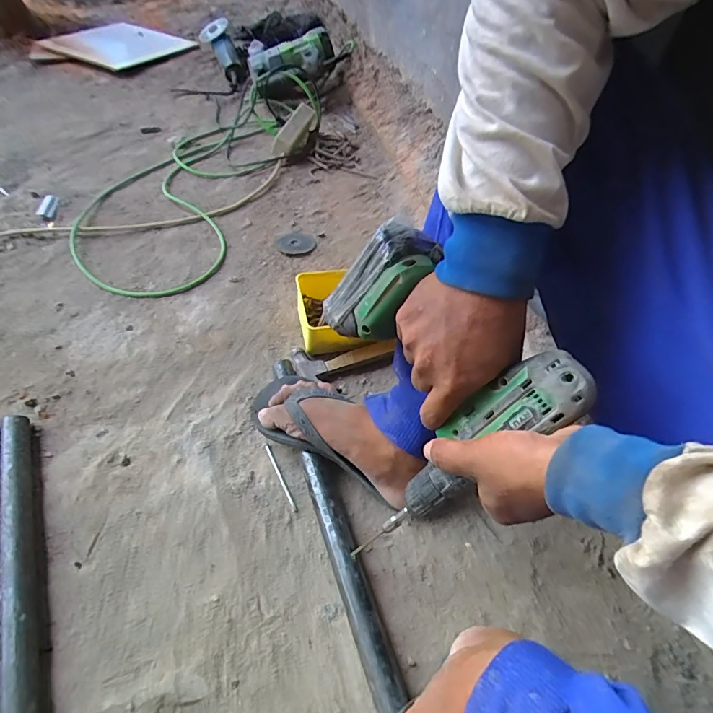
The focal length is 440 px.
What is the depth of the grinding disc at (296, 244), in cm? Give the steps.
Edge pixels: (277, 249), (316, 239)
Physical span ≈ 7.7 cm
Span in the image = √((316 - 277)² + (249 - 239)²) = 40 px
Depth = focal length × physical span / span in the image = 440 × 7.7 / 40 = 84.7 cm
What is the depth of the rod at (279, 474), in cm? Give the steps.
Edge pixels: (265, 443), (296, 513)
Physical span ≈ 9.6 cm
Span in the image = √((296 - 265)² + (513 - 443)²) = 77 px
Depth = focal length × physical span / span in the image = 440 × 9.6 / 77 = 54.9 cm
